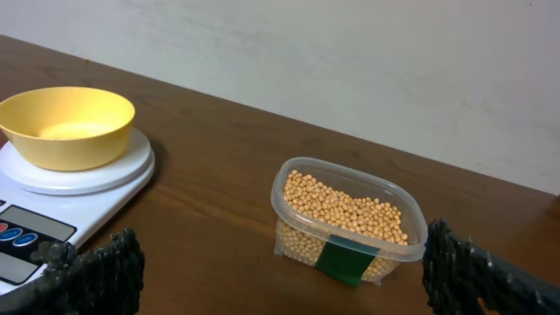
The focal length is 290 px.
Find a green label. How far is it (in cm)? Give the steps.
Pixel: (343, 262)
Edge pixels: (324, 247), (366, 268)
Span in the image = √((366 − 324)² + (268 − 247)²) = 47 px
Actual span ≈ 4.6 cm
Distance from the camera = focal length × actual span ÷ span in the image = 290 × 4.6 ÷ 47 = 28.4 cm
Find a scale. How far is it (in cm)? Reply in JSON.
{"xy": [59, 205], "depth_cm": 26.6}
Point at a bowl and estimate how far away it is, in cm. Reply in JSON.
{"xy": [65, 122], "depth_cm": 33.1}
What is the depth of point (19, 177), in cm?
26.4
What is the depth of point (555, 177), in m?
0.583
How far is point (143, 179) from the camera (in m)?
0.319
